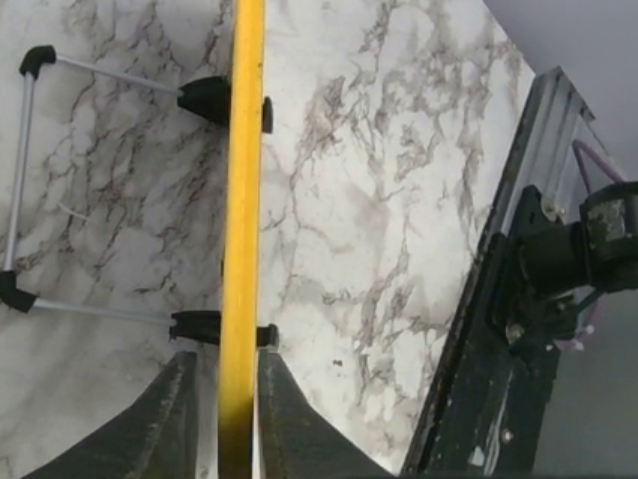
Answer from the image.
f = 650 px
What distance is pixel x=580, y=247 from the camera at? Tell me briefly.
The distance between the lens and pixel x=580, y=247 is 612 mm.
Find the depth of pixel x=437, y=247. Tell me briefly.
The camera is separated from pixel x=437, y=247 by 594 mm.
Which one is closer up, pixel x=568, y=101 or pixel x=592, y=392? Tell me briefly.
Between pixel x=568, y=101 and pixel x=592, y=392, the one more in the foreground is pixel x=592, y=392.
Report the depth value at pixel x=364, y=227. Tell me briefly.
In camera coordinates, pixel x=364, y=227 has a depth of 533 mm.
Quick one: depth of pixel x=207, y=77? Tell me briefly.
From the viewpoint of this photo, pixel x=207, y=77 is 449 mm away.
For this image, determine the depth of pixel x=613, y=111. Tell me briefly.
The camera is separated from pixel x=613, y=111 by 868 mm.
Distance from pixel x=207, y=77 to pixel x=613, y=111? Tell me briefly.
The 3D distance between pixel x=613, y=111 and pixel x=207, y=77 comes to 614 mm.
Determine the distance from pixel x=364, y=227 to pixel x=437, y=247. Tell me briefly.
Between pixel x=364, y=227 and pixel x=437, y=247, the distance is 94 mm.
